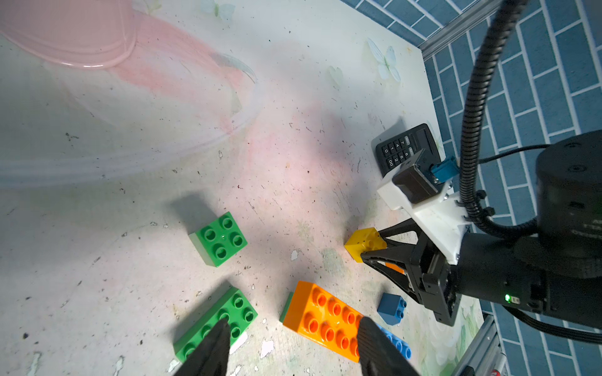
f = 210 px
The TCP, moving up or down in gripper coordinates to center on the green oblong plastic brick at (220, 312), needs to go 73mm down.
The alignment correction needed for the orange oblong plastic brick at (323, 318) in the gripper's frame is 20mm to the right and 44mm down.
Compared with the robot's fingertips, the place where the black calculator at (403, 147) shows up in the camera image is higher.
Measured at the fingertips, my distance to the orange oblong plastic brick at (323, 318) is 58mm.
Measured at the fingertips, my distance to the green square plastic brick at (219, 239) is 100mm.
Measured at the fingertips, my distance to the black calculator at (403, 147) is 396mm.
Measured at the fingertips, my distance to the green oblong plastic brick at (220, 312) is 113mm.
